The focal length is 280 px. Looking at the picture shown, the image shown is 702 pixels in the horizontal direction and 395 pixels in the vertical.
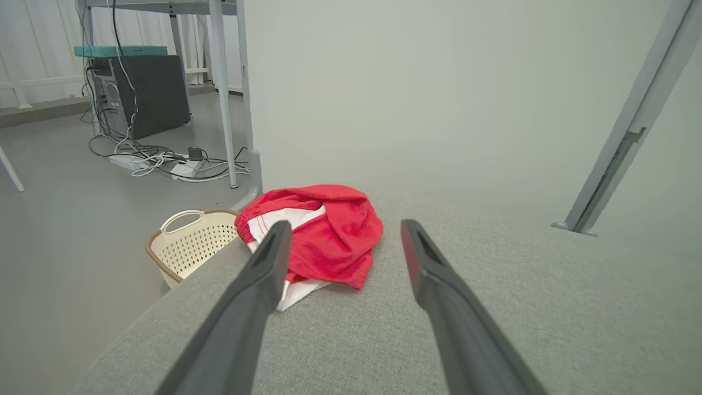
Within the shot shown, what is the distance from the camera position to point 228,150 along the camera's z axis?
3.872 ft

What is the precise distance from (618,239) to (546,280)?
0.61 m

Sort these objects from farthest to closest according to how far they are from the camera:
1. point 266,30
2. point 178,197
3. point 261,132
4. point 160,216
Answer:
point 178,197 → point 160,216 → point 261,132 → point 266,30

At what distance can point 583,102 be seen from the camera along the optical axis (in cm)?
59.9

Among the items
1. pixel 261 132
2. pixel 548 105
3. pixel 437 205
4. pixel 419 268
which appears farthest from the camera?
pixel 261 132

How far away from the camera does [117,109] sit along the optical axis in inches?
59.72

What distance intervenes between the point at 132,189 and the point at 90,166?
0.43 metres

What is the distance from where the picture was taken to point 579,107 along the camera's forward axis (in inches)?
23.89

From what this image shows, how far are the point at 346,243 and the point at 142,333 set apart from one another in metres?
0.19

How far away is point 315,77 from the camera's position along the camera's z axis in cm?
80.0

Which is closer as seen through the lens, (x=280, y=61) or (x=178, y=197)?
(x=280, y=61)

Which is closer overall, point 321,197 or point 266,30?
point 321,197

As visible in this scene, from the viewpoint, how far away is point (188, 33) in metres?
2.66

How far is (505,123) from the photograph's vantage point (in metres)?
0.67

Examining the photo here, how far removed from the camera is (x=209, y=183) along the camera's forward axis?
4.322ft

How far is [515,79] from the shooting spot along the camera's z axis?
2.071ft

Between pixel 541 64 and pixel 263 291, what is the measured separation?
2.496 ft

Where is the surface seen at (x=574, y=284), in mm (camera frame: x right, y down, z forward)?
(247, 96, 291)

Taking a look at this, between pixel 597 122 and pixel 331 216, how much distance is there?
0.68 m

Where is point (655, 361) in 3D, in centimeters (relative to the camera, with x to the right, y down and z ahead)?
(25.8, 13.8, 20.9)

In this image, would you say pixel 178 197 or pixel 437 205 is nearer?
pixel 437 205

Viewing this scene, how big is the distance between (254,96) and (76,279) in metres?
0.76

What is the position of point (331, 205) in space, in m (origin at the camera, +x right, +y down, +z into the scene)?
(-0.023, 0.009, 0.328)
